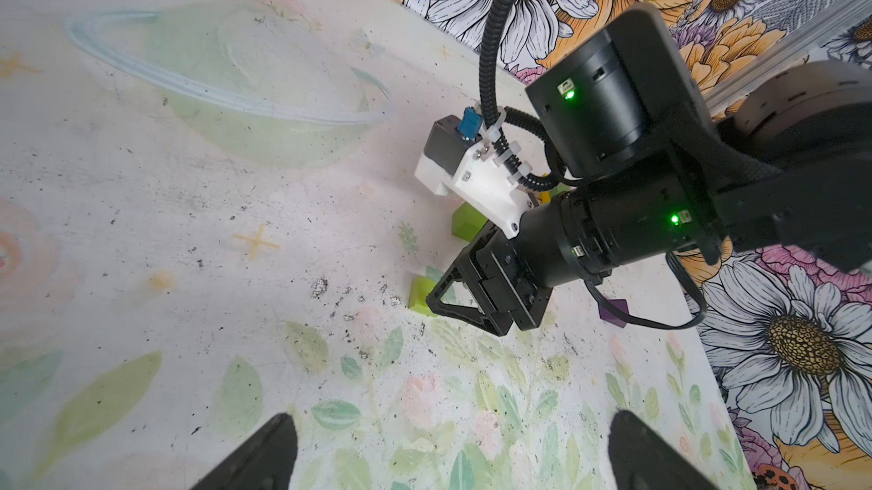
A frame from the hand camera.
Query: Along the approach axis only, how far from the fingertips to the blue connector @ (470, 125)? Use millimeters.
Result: Something like 182 millimeters.
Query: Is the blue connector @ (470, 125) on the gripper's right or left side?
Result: Right, that's it.
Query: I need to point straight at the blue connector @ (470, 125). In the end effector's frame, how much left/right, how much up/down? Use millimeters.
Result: Move the gripper 13 millimeters right and 55 millimeters up.
